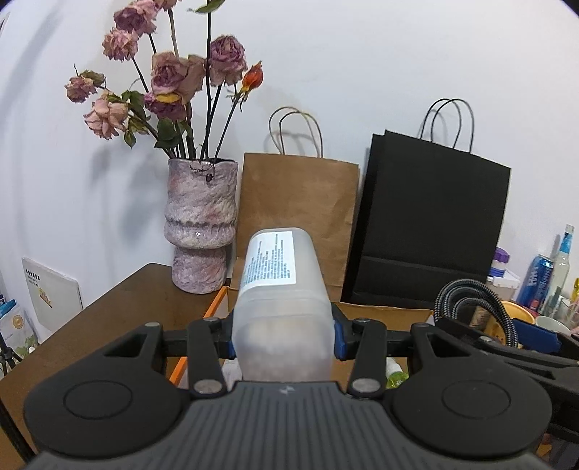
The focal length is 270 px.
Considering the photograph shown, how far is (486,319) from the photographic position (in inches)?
16.67

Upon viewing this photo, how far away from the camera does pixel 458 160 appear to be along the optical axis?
358 millimetres

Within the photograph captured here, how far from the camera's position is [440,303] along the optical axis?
6.63 inches

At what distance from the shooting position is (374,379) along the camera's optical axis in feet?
0.204

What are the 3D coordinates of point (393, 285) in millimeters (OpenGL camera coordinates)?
(175, -74, -421)

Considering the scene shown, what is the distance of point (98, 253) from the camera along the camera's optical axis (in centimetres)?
62.4

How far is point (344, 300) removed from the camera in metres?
0.469

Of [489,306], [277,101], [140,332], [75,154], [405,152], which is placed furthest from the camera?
[75,154]

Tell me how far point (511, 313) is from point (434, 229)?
26.9 cm

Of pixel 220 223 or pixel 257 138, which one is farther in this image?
pixel 257 138

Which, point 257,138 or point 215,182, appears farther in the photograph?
point 257,138

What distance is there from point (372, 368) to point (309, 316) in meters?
0.036

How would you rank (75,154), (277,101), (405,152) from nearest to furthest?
1. (405,152)
2. (277,101)
3. (75,154)

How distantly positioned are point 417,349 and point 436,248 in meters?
0.377

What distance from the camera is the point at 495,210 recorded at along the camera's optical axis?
1.181ft

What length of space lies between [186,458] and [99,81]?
1.873 feet

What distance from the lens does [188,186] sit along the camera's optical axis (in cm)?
40.2

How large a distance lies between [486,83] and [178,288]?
2.540ft

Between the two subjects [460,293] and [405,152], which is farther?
[405,152]

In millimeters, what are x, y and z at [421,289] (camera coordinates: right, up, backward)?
(226, -82, -416)

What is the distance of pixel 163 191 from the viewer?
0.548m

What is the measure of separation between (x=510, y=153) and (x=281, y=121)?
0.506 meters

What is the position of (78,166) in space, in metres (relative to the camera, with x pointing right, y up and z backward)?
(-0.576, 0.205, -0.557)
